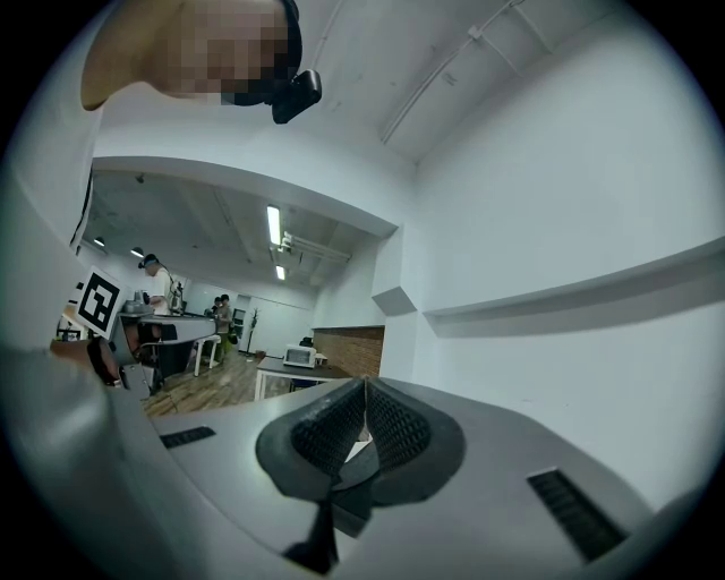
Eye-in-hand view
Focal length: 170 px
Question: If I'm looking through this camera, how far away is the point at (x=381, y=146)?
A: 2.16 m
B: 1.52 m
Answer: B

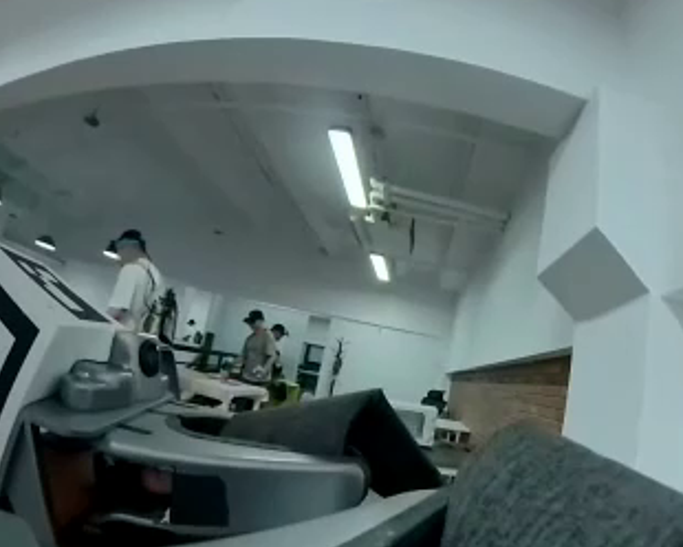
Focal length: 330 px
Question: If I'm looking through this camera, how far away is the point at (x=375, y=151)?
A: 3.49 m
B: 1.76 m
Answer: A

